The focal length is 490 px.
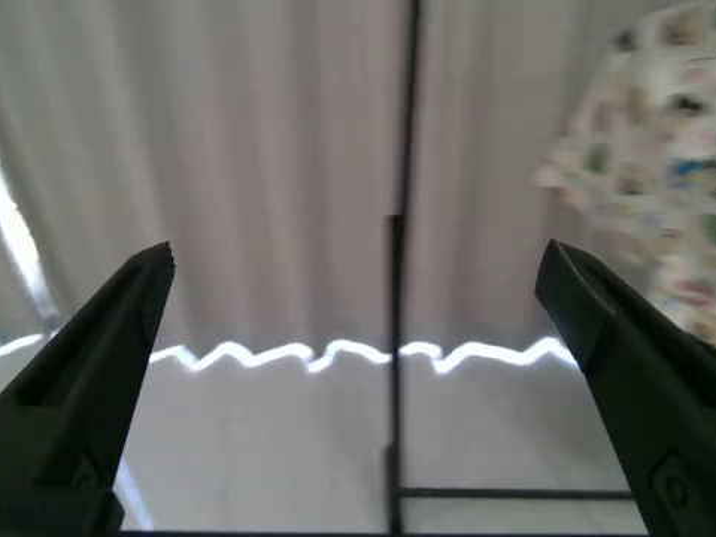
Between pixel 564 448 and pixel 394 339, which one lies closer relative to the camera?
pixel 394 339

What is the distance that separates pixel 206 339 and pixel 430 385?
2.306ft

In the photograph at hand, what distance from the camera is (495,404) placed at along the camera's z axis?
4.353 feet

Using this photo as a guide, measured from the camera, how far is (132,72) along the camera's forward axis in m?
1.102

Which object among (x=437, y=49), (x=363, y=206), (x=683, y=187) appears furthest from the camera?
(x=363, y=206)

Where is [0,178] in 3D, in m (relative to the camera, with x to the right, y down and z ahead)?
(-0.962, -0.244, 1.212)

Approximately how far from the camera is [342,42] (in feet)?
3.590

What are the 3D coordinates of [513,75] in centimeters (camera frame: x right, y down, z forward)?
(35.8, -44.5, 114.1)

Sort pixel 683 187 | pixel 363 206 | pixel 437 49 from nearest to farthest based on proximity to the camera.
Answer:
1. pixel 683 187
2. pixel 437 49
3. pixel 363 206

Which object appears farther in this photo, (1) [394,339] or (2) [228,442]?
(2) [228,442]

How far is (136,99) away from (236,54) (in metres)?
0.274

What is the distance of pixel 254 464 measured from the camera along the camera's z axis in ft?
3.802

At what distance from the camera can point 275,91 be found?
1148 millimetres

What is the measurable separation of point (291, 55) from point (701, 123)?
808 millimetres

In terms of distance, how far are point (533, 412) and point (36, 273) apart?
4.855ft

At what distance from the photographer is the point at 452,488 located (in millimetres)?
1110

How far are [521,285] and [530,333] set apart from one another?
196 mm

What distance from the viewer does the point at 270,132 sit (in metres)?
1.200

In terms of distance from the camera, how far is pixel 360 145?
1229mm

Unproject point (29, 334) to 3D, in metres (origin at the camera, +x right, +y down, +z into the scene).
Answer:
(-1.083, 0.220, 1.489)

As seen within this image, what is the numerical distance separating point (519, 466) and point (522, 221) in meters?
0.626

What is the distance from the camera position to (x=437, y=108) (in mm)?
1175
